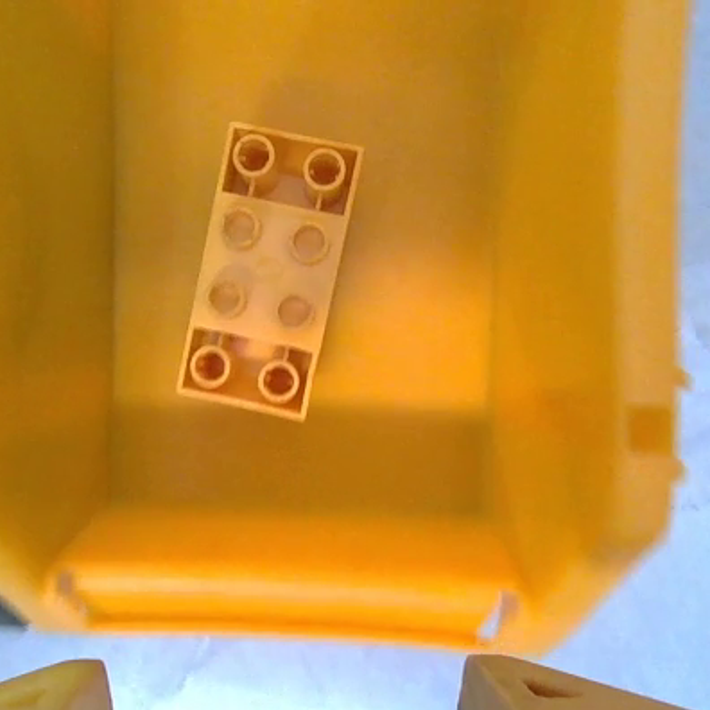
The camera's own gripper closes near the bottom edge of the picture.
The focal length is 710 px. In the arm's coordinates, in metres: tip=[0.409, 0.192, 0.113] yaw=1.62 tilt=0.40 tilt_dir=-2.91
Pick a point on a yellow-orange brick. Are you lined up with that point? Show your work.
Yellow-orange brick: at (266, 269)
Where the gripper would land: (301, 586)
Error right in the picture ≈ -0.009 m
Error up in the picture ≈ 0.068 m
Picture right, in the arm's axes = (cos(yaw), sin(yaw)) = (cos(1.62), sin(1.62)) = (-0.049, 0.999)
Picture up, in the arm's axes = (-sin(yaw), cos(yaw)) = (-0.999, -0.049)
Move = error right × picture right + error up × picture up = -0.009 × (-0.049, 0.999) + 0.068 × (-0.999, -0.049) = (-0.067, -0.012) m
New position = tip + move = (0.409, 0.192) + (-0.067, -0.012) = (0.342, 0.180) m
Length of the move = √((-0.067)² + (-0.012)²) = 0.068 m
Lined up (within 0.02 m)? 0.068 ≥ 0.02, so no
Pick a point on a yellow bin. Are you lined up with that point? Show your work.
Yellow bin: at (585, 359)
Where the gripper would land: (301, 586)
Error right in the picture ≈ 0.049 m
Error up in the picture ≈ 0.045 m
Picture right, in the arm's axes = (cos(yaw), sin(yaw)) = (cos(1.62), sin(1.62)) = (-0.049, 0.999)
Picture up, in the arm's axes = (-sin(yaw), cos(yaw)) = (-0.999, -0.049)
Move = error right × picture right + error up × picture up = 0.049 × (-0.049, 0.999) + 0.045 × (-0.999, -0.049) = (-0.047, 0.047) m
New position = tip + move = (0.409, 0.192) + (-0.047, 0.047) = (0.362, 0.239) m
Length of the move = √((-0.047)² + 0.047²) = 0.066 m
Lined up (within 0.02 m)? 0.066 ≥ 0.02, so no
